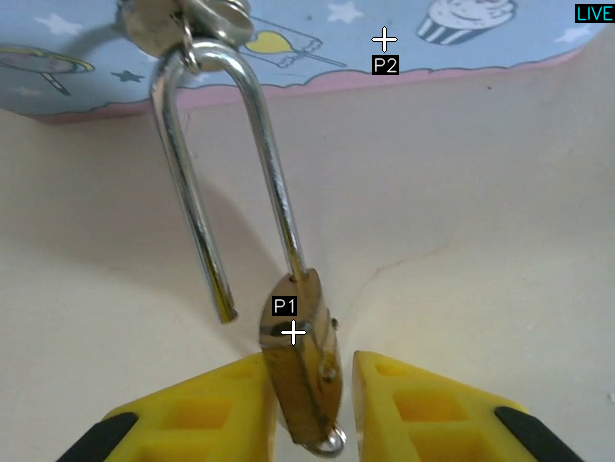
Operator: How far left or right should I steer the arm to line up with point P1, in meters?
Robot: left: 0.004 meters
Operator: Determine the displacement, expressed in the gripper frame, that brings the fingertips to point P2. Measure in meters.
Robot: right: 0.015 meters, up: 0.073 meters, forward: 0.024 meters
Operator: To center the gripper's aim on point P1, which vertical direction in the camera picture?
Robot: up
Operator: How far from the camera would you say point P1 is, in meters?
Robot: roughly 0.069 meters
